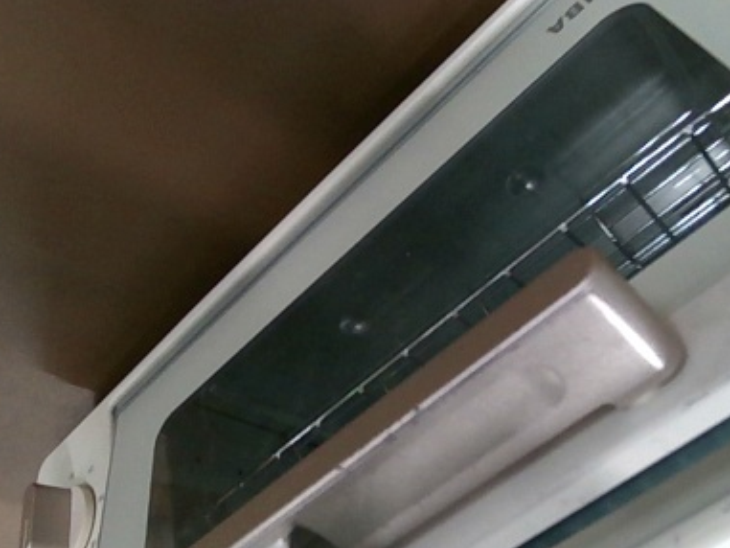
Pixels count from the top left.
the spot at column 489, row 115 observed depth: 240mm
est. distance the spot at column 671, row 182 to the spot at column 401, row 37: 120mm
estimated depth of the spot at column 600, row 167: 215mm
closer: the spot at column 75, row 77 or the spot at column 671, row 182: the spot at column 671, row 182
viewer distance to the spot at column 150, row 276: 324mm
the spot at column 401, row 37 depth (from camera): 276mm
